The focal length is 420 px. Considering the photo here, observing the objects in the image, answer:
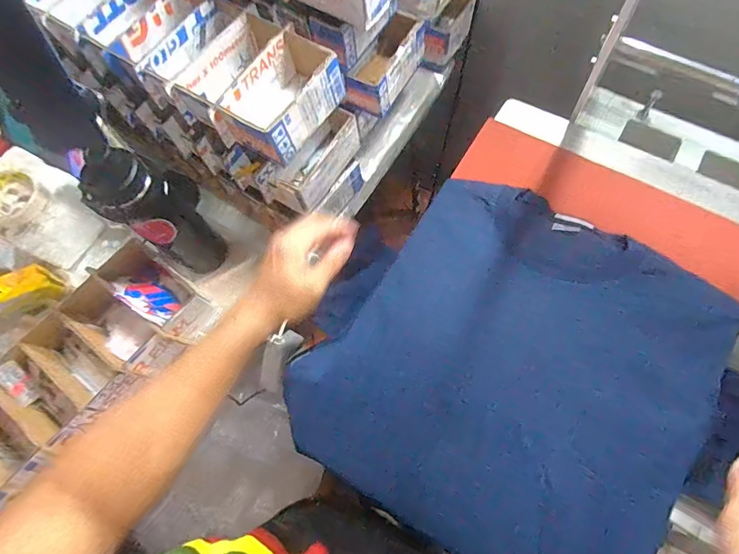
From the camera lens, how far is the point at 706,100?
0.705 metres

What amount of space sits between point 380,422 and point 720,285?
0.473 m

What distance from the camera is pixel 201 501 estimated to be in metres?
0.786

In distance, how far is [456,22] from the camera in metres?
0.814

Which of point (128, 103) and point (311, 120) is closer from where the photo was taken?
point (311, 120)

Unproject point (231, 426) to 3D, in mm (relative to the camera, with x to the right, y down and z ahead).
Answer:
(-255, 282, 804)

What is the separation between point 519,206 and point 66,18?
0.776 meters

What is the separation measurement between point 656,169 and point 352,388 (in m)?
0.530

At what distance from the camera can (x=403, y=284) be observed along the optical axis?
1.778 ft

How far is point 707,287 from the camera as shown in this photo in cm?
46.5

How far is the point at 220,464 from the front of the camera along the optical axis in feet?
2.620

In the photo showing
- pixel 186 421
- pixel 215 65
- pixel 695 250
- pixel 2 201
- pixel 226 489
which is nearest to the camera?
pixel 186 421

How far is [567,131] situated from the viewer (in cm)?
63.0

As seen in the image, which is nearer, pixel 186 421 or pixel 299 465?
pixel 186 421

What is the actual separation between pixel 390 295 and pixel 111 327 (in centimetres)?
46.0

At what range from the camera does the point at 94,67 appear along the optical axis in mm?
693

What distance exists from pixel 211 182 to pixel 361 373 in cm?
46.8

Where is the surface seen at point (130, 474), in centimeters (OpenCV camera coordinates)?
(-19.4, 16.2, 35.5)

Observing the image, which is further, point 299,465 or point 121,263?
point 299,465

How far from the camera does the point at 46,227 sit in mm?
706

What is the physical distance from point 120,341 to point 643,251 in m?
0.747

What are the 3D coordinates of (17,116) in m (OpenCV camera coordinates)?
(-0.544, -0.250, 0.684)

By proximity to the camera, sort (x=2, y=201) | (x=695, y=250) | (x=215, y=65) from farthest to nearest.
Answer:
(x=2, y=201) > (x=215, y=65) > (x=695, y=250)
